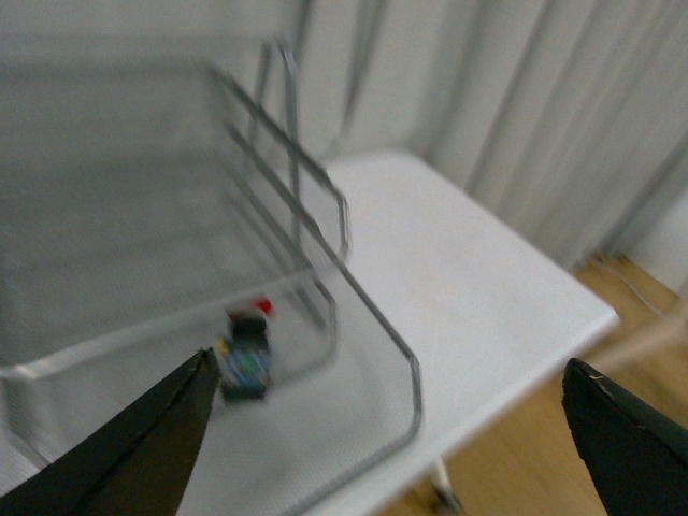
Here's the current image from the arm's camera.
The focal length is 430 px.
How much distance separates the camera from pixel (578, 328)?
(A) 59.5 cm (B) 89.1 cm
(A)

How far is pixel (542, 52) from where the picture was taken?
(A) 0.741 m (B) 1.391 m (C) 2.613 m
(A)

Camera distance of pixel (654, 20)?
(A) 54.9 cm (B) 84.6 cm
(B)

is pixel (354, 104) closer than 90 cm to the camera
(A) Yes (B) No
(A)

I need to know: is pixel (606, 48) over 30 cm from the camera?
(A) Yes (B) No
(A)

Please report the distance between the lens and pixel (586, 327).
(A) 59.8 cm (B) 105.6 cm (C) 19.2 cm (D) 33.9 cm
(A)

